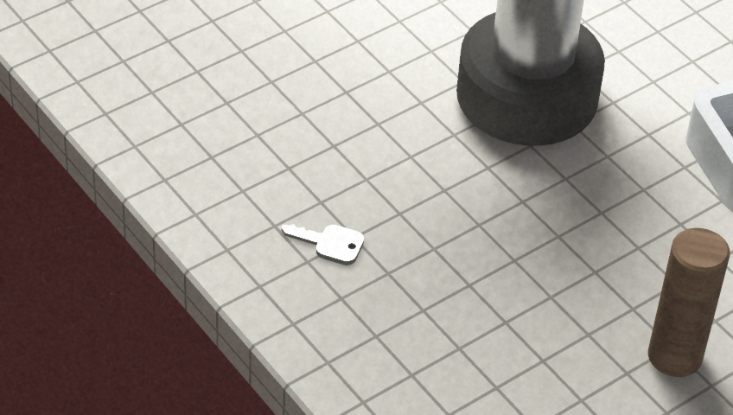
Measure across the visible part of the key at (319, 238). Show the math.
True span: about 4.0 cm
Edges: (282, 227), (359, 251)
Span in the image = sqrt((359 - 282)^2 + (251 - 227)^2) = 81 px
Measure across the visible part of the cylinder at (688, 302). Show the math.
True span: about 2.5 cm
Edges: (660, 295), (715, 309)
Span in the image = sqrt((715 - 660)^2 + (309 - 295)^2) = 57 px
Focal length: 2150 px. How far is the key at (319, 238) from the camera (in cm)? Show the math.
Depth = focal length * true span / span in the image = 2150 * 4.0 / 81 = 106.2 cm
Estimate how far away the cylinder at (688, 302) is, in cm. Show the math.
Depth = focal length * true span / span in the image = 2150 * 2.5 / 57 = 94.3 cm
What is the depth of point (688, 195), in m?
1.057
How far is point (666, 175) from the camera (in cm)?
106.5
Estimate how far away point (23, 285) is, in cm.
215.3
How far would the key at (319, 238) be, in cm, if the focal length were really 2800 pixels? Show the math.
Depth = focal length * true span / span in the image = 2800 * 4.0 / 81 = 138.3 cm
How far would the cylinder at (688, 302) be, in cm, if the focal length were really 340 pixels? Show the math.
Depth = focal length * true span / span in the image = 340 * 2.5 / 57 = 14.9 cm
